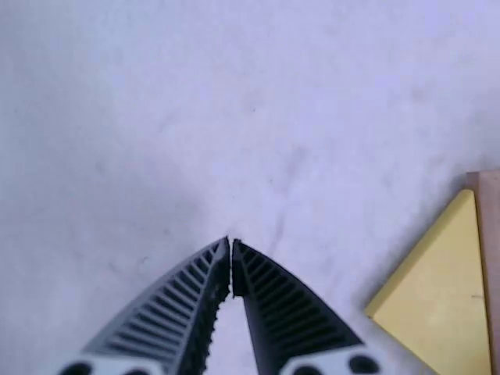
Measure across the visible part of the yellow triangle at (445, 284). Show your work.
Real size ~ 4.4 cm
Opposite edges: (378, 290), (483, 281)
Apparent size = sqrt((483 - 378)**2 + (290 - 281)**2) = 105 px
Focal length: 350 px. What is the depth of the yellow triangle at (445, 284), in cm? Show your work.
Depth = focal length * real size / apparent size = 350 * 4.4 / 105 = 14.7 cm
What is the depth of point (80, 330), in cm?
15.5
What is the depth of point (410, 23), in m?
0.159
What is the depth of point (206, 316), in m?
0.099
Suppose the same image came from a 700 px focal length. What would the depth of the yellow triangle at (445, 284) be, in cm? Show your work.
Depth = focal length * real size / apparent size = 700 * 4.4 / 105 = 29.3 cm
